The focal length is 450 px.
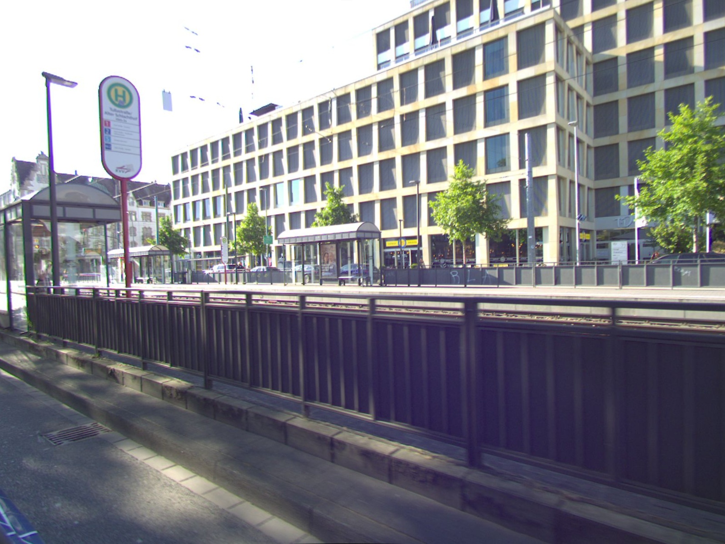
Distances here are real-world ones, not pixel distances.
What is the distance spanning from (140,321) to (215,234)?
6097 cm

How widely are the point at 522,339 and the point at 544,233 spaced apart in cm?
3128

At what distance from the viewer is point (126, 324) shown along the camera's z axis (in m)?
5.53

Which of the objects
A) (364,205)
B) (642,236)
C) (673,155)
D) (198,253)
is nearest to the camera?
(673,155)

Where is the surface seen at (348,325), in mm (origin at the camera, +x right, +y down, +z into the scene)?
(-236, 885, 7649)

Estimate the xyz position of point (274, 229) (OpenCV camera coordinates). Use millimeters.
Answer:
(-10774, -5055, 54783)

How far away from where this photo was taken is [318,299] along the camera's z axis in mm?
18572

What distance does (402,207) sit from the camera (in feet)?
140

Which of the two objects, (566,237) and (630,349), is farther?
(566,237)

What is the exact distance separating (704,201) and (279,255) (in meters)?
41.6

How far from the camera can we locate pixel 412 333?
6.72 meters

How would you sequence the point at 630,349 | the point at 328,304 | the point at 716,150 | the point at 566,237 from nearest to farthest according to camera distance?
the point at 630,349, the point at 328,304, the point at 716,150, the point at 566,237

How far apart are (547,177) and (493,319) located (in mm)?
26467

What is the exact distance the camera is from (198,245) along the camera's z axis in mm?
66398

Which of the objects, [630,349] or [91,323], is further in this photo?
[91,323]

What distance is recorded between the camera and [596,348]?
16.9 ft

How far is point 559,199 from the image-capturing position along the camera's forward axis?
36.0 m

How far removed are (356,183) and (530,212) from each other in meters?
21.1

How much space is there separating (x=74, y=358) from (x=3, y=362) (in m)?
1.92

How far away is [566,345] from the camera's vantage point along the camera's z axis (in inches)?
213

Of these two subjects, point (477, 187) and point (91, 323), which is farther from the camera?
point (477, 187)

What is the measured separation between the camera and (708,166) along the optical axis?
23015 millimetres

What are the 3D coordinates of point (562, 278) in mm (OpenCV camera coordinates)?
(7256, 229, 16668)
